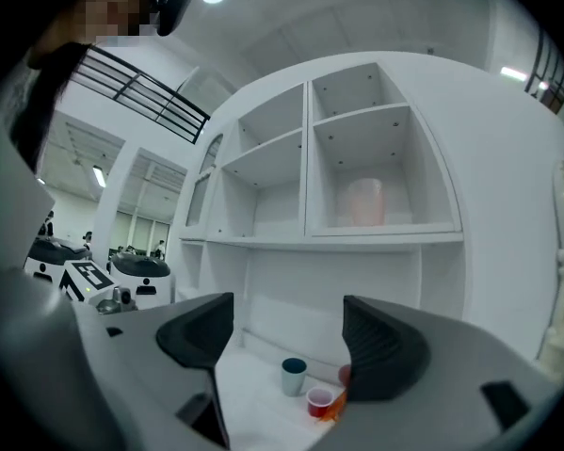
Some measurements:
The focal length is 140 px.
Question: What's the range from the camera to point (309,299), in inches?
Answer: It's about 19.1in away.

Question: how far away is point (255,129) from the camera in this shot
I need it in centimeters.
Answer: The camera is 69.7cm from point (255,129).

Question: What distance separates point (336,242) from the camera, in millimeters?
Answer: It's 248mm away.

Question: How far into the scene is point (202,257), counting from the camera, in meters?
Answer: The camera is 0.498m from point (202,257).

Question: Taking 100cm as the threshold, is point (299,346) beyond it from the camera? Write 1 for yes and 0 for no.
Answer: 0

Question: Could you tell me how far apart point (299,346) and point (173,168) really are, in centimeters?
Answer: approx 256.4cm

